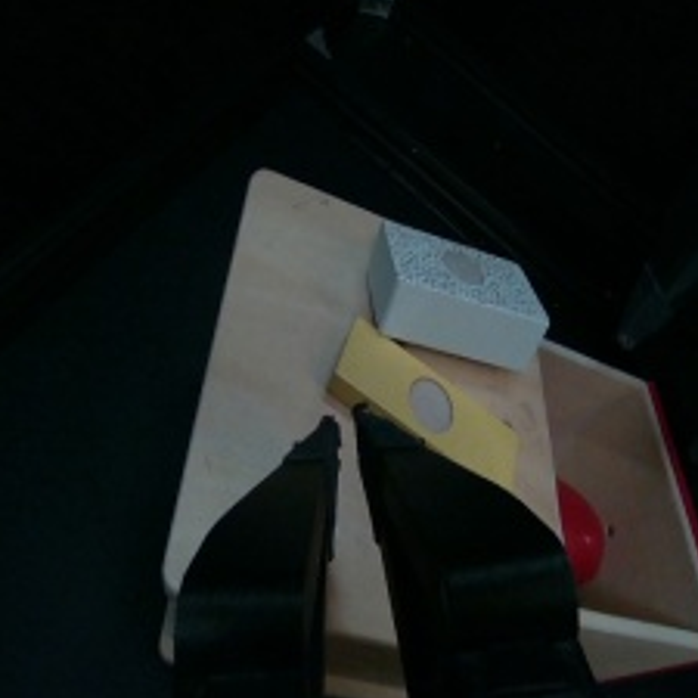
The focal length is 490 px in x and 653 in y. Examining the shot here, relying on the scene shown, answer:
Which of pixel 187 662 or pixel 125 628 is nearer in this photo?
pixel 187 662

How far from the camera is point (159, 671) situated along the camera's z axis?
22.1 cm

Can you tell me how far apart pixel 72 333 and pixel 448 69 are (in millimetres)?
428

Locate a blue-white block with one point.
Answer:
(454,296)

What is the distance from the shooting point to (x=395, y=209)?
1.363 ft

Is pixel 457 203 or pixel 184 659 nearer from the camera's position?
pixel 184 659

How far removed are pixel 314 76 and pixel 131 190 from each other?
7.95 inches

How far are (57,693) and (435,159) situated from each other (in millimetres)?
400

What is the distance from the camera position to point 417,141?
451 millimetres

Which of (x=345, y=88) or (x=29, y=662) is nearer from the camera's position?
(x=29, y=662)

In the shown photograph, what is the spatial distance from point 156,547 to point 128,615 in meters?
0.027

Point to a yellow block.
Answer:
(438, 411)

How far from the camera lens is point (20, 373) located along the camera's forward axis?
10.05 inches

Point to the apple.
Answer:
[584,528]

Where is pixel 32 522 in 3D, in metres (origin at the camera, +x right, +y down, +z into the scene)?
(-0.153, 0.063, 0.229)

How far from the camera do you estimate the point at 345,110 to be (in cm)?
43.9

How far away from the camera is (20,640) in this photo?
0.685 ft

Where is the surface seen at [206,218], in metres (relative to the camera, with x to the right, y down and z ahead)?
(-0.100, -0.069, 0.341)

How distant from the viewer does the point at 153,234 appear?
32.1 centimetres

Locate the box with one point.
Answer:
[283,364]

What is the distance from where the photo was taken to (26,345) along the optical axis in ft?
0.862
